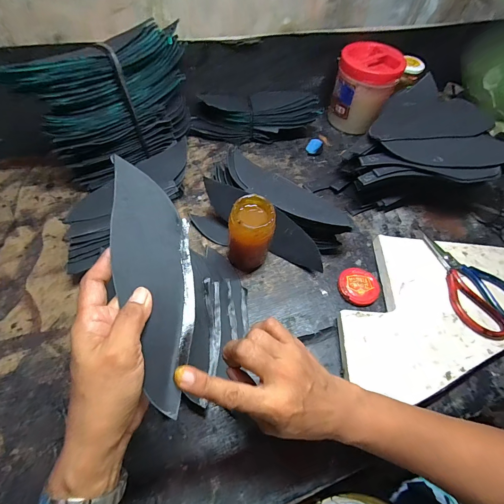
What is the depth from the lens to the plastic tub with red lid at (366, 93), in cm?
62.2
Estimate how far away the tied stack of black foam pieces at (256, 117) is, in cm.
60.2
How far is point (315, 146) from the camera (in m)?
0.598
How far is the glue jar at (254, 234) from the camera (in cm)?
41.9
